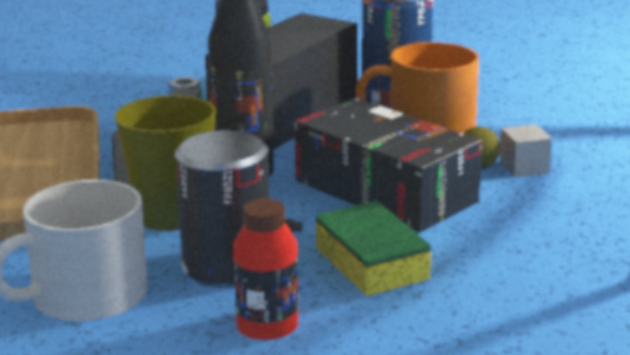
**Question:** Taking depth into account, what's the distance between the mug at (432, 88) and the block at (525, 150)? Reply in plain English.
**Answer:** A straight line from the mug at (432, 88) to the block at (525, 150) would be 110mm long.

**Question:** I want to know how far the cup at (158, 150) is from the camera. Reply in plain English.
**Answer:** The picture puts the cup at (158, 150) at a depth of 994mm.

**Question:** Has the block at (525, 150) got more than 2000mm of space between it and the camera?
**Answer:** No

**Question:** For the point at (286, 275) and the mug at (432, 88), whose distance to the camera is larger? Reply in plain English.
**Answer:** Depth comparison of the point at (286, 275) and the mug at (432, 88): the farther is the mug at (432, 88).

**Question:** Relative to the camera, is the point at (9, 88) farther off than the point at (279, 170)?
**Answer:** Yes

**Question:** Estimate, in the real 3D scene, the distance from the cup at (158, 150) to the point at (9, 88). Reply in plain English.
**Answer:** The cup at (158, 150) and the point at (9, 88) sit about 454mm from each other.

